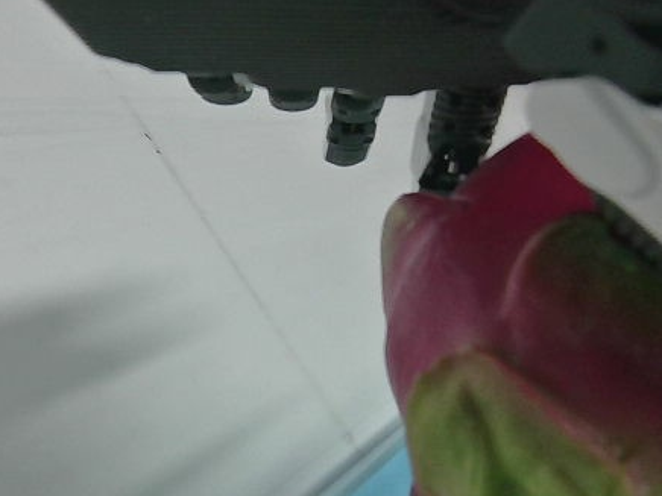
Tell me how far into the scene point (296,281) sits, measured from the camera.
Point (296,281) is at a depth of 517 mm.
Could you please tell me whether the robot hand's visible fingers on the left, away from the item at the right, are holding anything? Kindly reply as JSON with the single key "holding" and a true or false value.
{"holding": false}
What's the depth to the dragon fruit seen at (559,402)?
The dragon fruit seen at (559,402) appears at a camera distance of 99 mm.
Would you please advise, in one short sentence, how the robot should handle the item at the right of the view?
Please grip it gently around its body so that the skin isn't bruised and the leafy scales aren't torn.
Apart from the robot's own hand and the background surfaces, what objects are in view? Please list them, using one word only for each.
Pitaya
